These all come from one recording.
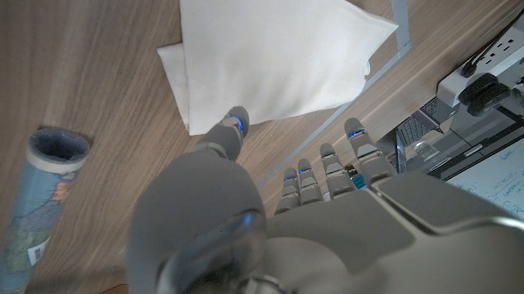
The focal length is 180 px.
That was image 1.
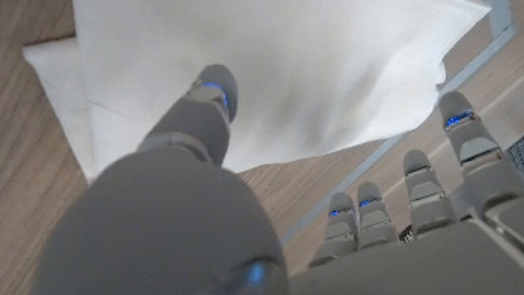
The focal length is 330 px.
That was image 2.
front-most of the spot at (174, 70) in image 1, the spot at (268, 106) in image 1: the spot at (174, 70) in image 1
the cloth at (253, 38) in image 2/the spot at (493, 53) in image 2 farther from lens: the spot at (493, 53) in image 2
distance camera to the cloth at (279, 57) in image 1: 0.21 metres
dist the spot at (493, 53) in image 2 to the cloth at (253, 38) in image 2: 0.26 metres
